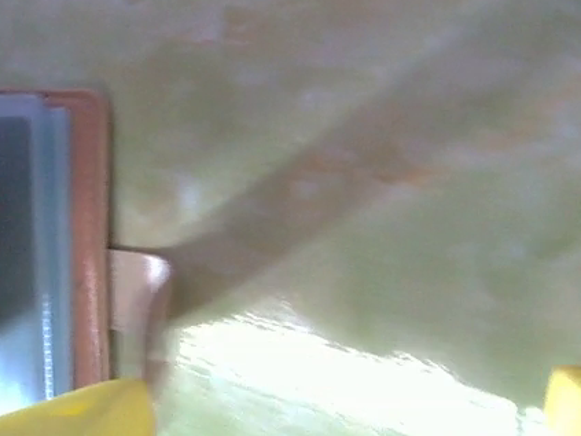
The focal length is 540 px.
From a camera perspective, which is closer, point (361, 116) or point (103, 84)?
point (361, 116)

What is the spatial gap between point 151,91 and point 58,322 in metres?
0.07

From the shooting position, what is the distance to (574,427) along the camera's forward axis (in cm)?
8.2

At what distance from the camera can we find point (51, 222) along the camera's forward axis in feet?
0.47

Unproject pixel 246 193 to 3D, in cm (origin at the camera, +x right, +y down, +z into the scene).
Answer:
(-1.0, -0.6, 12.9)

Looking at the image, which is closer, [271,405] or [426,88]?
[426,88]

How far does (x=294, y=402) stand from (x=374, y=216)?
5.0 centimetres

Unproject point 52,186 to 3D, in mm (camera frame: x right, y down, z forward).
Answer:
(-60, -8, 142)

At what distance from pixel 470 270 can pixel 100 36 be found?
0.11m

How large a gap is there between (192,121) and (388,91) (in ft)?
0.16

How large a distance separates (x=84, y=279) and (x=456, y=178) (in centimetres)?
10.0

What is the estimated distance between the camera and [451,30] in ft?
0.34

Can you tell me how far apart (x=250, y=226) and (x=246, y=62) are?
0.126ft

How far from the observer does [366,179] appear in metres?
0.12

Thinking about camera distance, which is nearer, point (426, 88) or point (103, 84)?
point (426, 88)

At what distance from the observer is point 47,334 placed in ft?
0.50

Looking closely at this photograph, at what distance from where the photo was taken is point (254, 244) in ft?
0.42

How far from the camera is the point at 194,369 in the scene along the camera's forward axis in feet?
0.47

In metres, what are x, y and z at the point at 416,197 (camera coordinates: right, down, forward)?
(0.027, -0.004, 0.113)

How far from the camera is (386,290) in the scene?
118 mm

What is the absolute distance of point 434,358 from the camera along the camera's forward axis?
0.12 m
